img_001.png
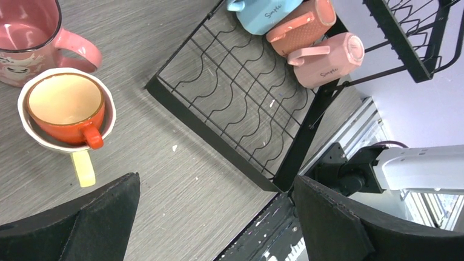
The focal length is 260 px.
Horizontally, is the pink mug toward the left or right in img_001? right
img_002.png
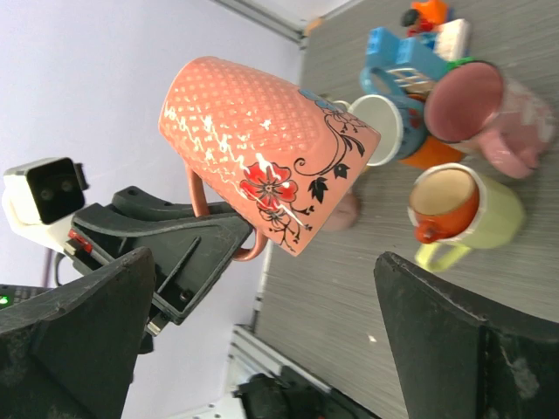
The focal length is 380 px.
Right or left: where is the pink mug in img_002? right
